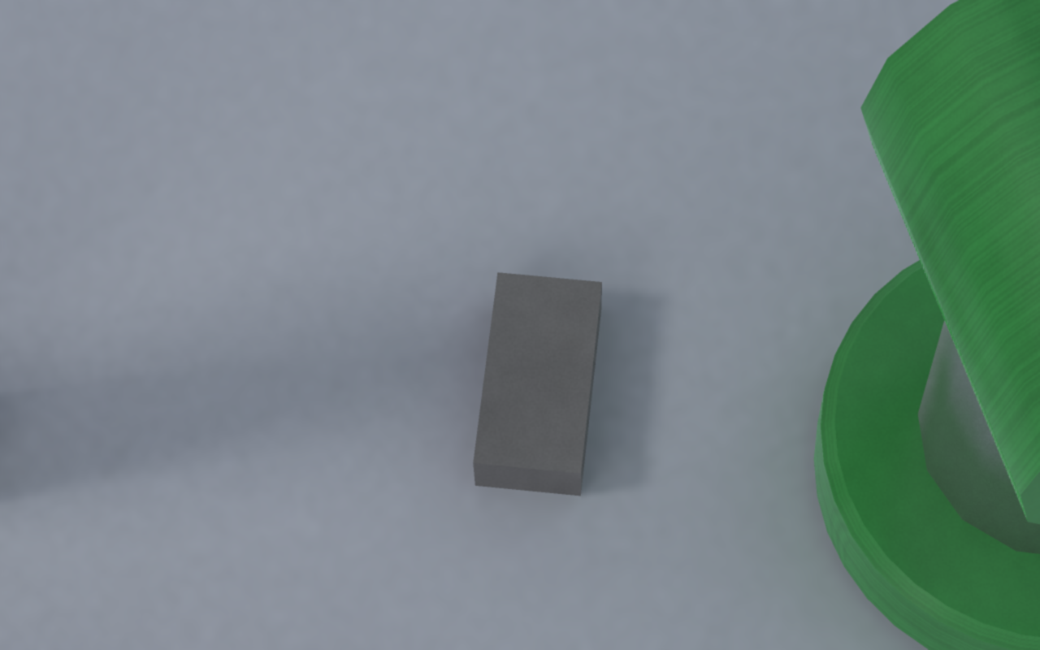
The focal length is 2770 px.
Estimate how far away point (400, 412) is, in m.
0.890
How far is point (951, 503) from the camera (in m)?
0.834
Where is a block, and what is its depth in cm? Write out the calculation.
Location: (538, 384)
Edge pixels: (525, 490), (549, 277)
Size in the image = sqrt((549 - 525)**2 + (490 - 277)**2) = 214 px
Physical size ~ 6.9 cm
Distance from the camera = focal length * physical size / size in the image = 2770 * 6.9 / 214 = 89.3 cm
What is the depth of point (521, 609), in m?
0.861
